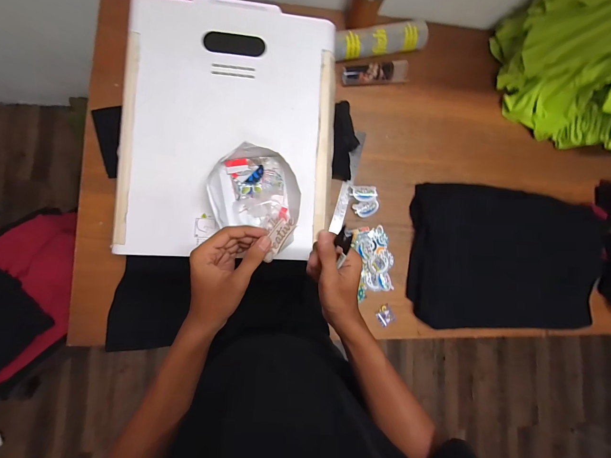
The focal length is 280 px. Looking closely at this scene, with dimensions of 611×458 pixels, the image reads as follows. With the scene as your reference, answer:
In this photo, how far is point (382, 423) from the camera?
375 millimetres

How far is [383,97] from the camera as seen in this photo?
0.778m

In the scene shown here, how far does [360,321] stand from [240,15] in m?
0.609

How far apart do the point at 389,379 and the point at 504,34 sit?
3.156 feet

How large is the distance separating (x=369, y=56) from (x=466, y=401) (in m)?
1.827

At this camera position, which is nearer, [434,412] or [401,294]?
[401,294]

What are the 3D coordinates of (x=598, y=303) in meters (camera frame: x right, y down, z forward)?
(0.846, 0.215, 0.798)

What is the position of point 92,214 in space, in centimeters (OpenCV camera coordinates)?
(-49.4, -3.5, 65.2)

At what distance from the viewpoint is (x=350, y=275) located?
359mm

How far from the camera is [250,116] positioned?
22.27 inches

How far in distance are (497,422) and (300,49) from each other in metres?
2.121

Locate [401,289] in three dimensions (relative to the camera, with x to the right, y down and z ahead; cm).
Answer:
(25.5, 16.1, 73.8)

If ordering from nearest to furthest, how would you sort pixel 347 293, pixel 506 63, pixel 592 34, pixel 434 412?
pixel 347 293, pixel 592 34, pixel 506 63, pixel 434 412

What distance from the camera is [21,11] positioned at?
1231mm

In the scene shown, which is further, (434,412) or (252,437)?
(434,412)

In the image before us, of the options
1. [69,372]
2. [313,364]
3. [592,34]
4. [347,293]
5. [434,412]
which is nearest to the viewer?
[347,293]

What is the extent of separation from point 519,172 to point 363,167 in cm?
46.0

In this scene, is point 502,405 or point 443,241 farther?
point 502,405

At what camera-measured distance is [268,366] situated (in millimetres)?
418

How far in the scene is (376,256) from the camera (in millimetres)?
730

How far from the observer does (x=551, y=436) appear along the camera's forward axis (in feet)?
5.346

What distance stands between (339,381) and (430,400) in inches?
57.53

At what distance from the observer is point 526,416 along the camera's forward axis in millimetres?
1628
